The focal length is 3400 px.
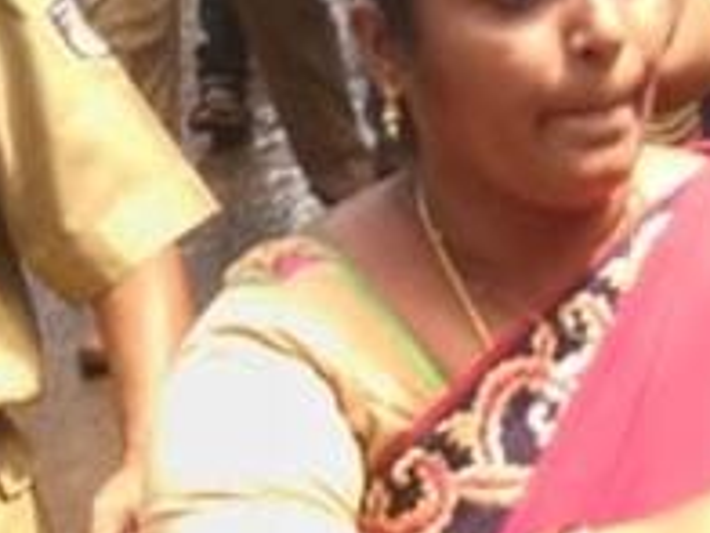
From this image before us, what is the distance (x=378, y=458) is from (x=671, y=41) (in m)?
0.73

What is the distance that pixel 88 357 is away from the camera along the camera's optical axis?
602 cm

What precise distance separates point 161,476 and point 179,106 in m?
4.52

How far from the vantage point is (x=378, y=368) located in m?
2.34

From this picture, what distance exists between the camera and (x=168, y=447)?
7.52 ft

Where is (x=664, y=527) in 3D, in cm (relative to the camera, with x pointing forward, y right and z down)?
(202, 18, 16)

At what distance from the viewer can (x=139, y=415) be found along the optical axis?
3.08 meters

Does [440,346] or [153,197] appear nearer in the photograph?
[440,346]

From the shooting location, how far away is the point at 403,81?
243 cm

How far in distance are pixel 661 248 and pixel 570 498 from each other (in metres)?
0.21

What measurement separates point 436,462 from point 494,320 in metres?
0.12

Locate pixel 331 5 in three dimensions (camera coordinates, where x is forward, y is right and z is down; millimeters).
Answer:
(6767, -46, -517)

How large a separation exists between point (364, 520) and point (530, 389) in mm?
148

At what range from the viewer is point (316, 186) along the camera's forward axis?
648 centimetres

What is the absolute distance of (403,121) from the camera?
2.53m

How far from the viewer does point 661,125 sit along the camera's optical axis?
3118 millimetres

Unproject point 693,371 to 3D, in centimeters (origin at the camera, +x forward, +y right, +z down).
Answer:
(235, 23, 7)

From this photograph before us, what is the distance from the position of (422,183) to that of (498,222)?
81 mm

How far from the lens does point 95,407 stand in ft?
19.6
